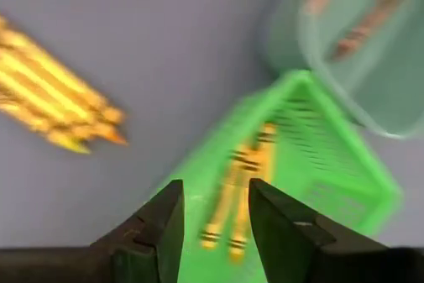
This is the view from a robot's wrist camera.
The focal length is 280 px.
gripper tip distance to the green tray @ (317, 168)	4.8 in
